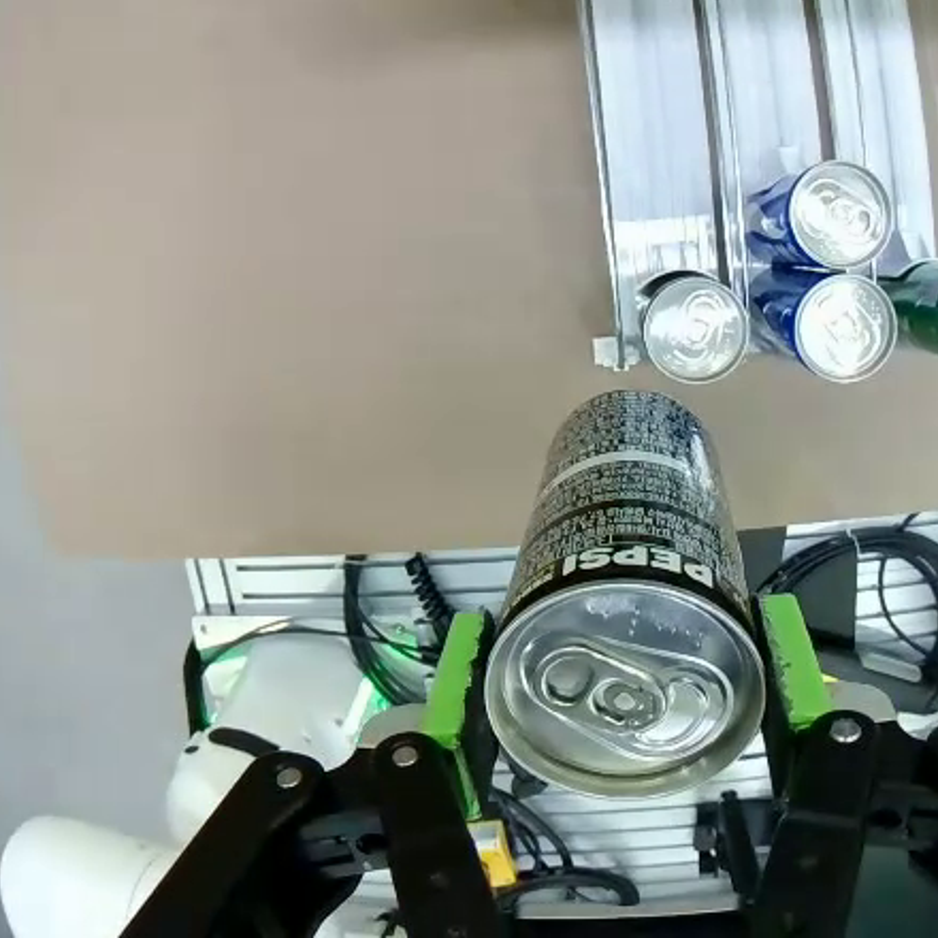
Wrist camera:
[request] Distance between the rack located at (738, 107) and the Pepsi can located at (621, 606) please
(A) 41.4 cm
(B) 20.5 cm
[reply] A
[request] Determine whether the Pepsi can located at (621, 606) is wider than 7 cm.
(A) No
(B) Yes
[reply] A
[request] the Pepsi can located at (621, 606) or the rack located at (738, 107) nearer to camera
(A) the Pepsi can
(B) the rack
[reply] A
